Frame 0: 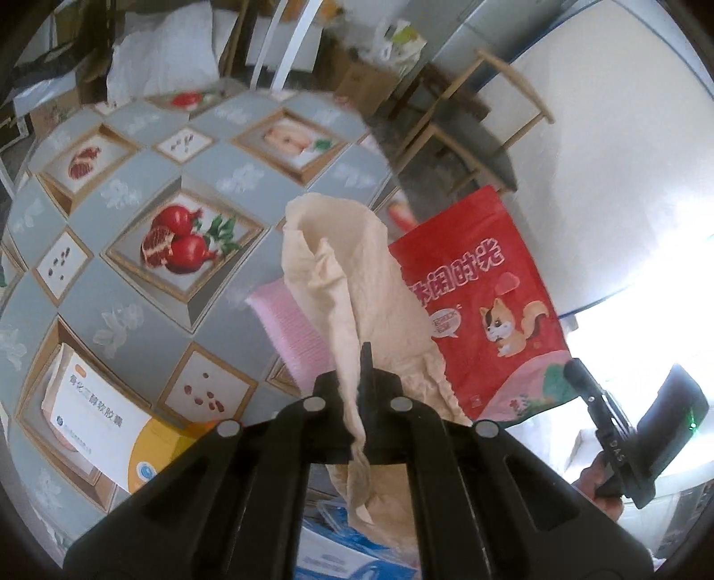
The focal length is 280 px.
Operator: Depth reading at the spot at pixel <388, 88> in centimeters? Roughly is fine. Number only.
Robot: 117
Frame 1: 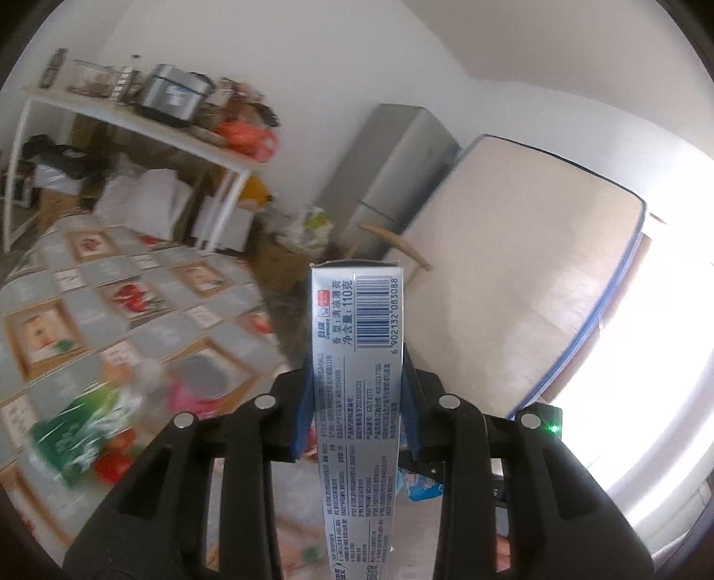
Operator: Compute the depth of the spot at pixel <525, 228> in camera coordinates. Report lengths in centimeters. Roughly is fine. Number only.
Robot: 143
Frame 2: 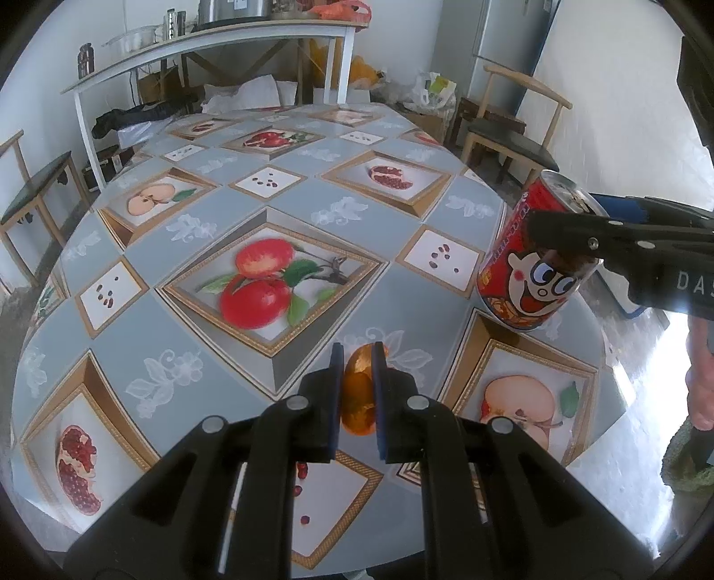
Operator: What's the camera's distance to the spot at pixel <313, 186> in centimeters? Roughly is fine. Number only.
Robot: 29
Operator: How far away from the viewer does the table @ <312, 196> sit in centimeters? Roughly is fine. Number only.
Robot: 27
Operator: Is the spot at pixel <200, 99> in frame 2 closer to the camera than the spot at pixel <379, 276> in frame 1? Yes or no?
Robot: No.
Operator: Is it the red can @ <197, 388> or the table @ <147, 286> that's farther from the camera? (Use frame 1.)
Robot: table
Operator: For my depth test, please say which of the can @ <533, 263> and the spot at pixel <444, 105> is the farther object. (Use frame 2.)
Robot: spot at pixel <444, 105>
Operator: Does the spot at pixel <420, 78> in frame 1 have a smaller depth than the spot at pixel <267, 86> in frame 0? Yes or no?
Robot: No.
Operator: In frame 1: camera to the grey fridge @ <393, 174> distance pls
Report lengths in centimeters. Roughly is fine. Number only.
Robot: 192
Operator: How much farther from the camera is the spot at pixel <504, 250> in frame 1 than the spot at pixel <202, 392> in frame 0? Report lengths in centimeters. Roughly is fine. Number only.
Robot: 131
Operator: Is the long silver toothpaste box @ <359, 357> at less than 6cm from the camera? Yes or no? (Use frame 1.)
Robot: No.
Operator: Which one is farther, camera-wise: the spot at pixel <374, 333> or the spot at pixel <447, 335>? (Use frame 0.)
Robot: spot at pixel <447, 335>
